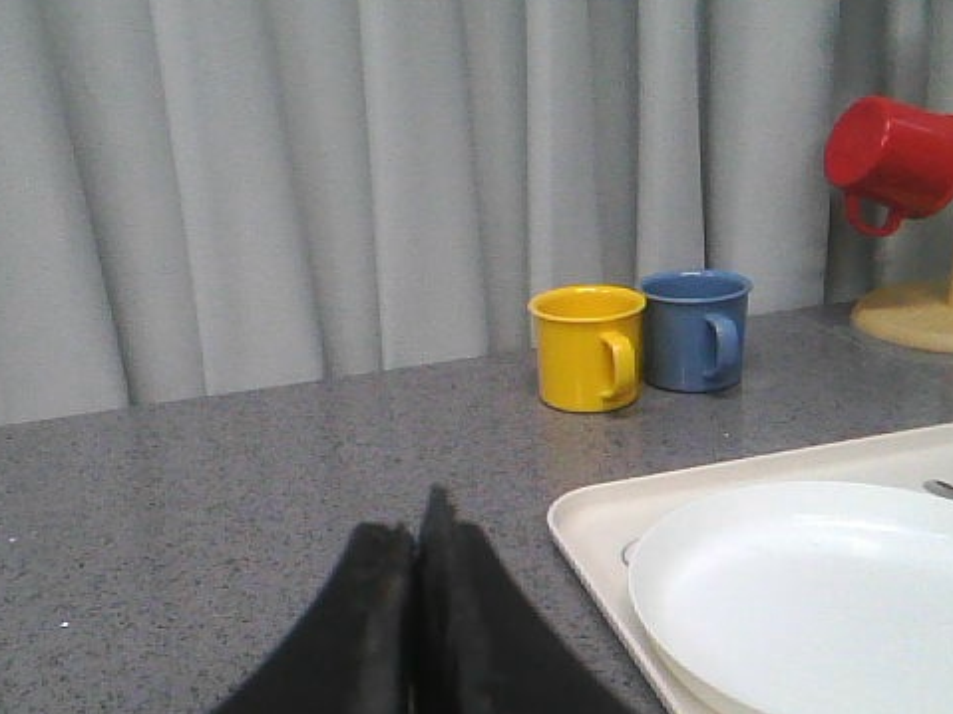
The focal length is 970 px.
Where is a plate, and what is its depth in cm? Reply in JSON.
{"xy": [868, 625], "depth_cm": 41.3}
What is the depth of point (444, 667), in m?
0.086
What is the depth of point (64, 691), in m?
0.421
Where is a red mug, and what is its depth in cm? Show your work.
Pixel: (900, 156)
Edge pixels: (878, 235), (911, 105)
Size in pixels = sqrt((911 - 878)^2 + (235 - 105)^2) = 134 px
Physical size ≈ 10.1 cm
Depth = focal length * physical size / size in pixels = 970 * 10.1 / 134 = 73.1 cm
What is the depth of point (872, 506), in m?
0.478
